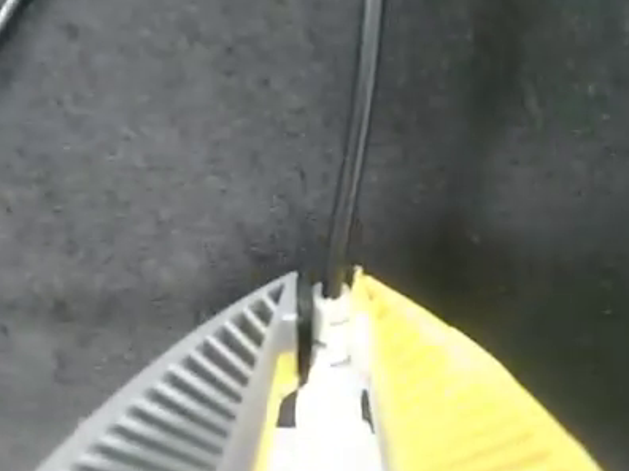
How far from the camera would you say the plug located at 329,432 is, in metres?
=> 0.118 m
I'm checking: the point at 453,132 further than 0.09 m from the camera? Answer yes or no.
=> yes
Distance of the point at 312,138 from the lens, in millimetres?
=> 146 mm
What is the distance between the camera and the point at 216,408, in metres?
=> 0.094 m
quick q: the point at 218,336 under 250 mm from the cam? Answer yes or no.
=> yes
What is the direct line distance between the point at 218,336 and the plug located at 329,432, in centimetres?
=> 2.5 cm
